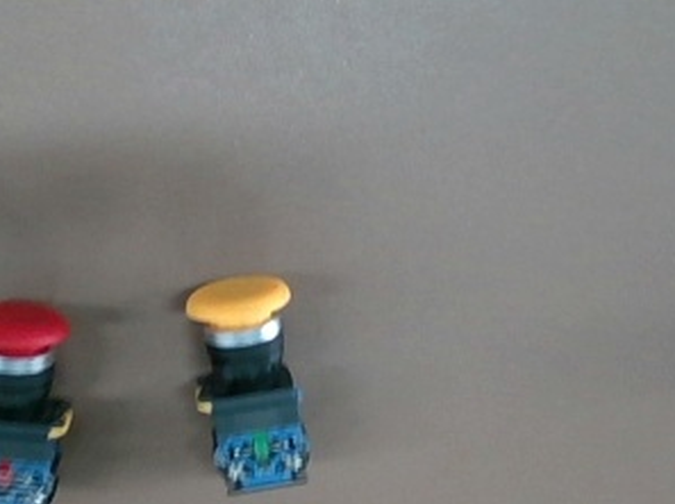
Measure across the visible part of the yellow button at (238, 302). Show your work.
Actual size ~ 3.9 cm
Endpoints: (186, 310), (290, 295)
Size in the image = sqrt((290 - 186)**2 + (310 - 295)**2) = 105 px
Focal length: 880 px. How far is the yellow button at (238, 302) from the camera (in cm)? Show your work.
Depth = focal length * actual size / size in the image = 880 * 3.9 / 105 = 32.7 cm
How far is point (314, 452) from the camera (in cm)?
37.0
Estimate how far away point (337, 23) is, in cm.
31.7
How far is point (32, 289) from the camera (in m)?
0.336
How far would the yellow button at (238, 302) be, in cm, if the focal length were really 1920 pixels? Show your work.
Depth = focal length * actual size / size in the image = 1920 * 3.9 / 105 = 71.3 cm
